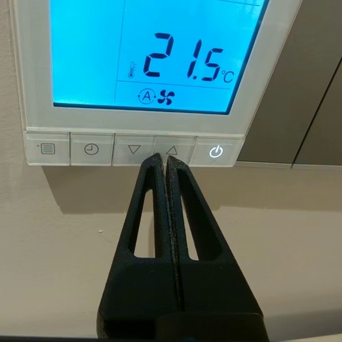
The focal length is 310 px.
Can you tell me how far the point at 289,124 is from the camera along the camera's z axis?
136 millimetres

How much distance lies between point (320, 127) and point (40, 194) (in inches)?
5.19

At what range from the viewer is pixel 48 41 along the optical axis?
3.59 inches

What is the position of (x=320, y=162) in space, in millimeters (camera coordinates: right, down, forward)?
(70, -4, 154)

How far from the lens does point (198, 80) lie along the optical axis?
112mm

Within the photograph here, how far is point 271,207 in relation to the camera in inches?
7.57

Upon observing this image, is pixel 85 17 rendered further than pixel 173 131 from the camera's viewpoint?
No

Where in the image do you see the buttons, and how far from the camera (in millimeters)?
(133, 150), 122 millimeters

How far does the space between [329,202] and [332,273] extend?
0.309ft

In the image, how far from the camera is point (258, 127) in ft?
0.434

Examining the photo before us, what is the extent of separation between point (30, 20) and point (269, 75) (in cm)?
8.4

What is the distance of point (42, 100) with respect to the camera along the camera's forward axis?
101 millimetres

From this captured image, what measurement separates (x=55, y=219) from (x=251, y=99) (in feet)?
0.363

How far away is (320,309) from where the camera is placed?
303 millimetres

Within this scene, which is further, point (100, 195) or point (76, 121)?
point (100, 195)

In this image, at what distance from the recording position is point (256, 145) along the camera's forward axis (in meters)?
0.138

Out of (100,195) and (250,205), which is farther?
(250,205)

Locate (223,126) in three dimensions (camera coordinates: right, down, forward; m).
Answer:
(0.020, -0.018, 0.126)
